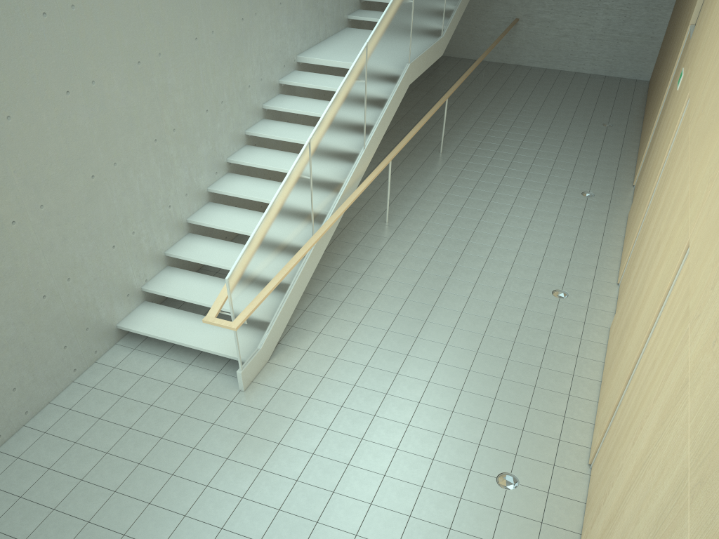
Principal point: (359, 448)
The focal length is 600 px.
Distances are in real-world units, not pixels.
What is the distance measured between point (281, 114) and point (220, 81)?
62.0 inches

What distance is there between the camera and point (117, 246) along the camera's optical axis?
5.73 m

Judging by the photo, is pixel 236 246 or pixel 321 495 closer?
pixel 321 495

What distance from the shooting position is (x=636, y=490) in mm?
3025

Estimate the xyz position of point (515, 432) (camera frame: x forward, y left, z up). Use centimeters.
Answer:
(530, -138, 14)

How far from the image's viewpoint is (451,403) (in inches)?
219

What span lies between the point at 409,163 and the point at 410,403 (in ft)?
18.6

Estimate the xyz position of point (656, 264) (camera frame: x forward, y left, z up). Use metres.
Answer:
(4.51, -2.25, 1.39)

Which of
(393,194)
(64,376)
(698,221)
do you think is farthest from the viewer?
(393,194)

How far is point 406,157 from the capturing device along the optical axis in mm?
9633

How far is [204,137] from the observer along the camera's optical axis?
21.4ft

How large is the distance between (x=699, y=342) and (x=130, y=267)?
17.2 ft

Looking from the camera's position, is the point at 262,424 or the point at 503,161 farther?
the point at 503,161

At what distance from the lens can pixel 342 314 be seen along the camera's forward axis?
257 inches

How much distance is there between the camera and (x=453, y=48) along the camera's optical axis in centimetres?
1377

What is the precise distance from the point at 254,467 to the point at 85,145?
3.08 m

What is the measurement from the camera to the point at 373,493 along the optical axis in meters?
4.79

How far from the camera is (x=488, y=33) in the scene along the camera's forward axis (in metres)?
13.3

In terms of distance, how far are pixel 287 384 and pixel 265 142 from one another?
398 centimetres

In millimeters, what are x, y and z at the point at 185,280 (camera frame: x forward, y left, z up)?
(6329, 1844, 1779)

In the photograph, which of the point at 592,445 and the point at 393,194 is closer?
the point at 592,445

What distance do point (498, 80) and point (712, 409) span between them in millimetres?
13093

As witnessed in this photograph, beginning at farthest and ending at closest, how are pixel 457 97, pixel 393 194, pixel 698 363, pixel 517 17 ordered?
pixel 517 17 → pixel 457 97 → pixel 393 194 → pixel 698 363
